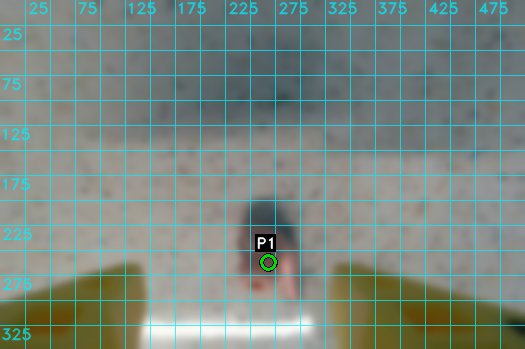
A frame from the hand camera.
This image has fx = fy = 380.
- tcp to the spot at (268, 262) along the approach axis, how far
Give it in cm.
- 2.1 cm
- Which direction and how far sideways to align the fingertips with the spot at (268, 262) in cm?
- Right by 1.0 cm
